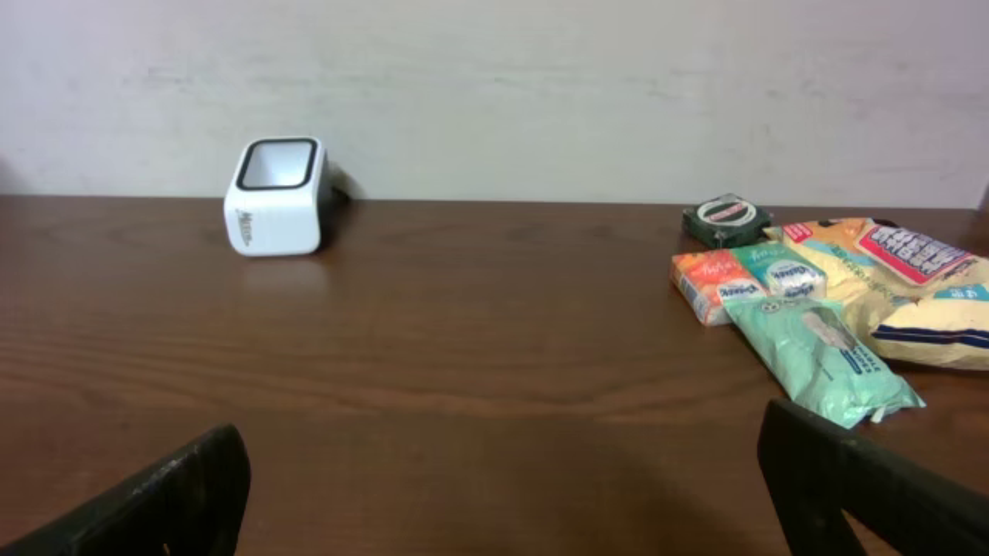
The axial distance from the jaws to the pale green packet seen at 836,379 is 17.8 cm.
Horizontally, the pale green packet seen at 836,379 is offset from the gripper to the right.
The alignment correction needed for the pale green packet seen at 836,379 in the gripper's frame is 20.9 cm to the right and 11.1 cm down.
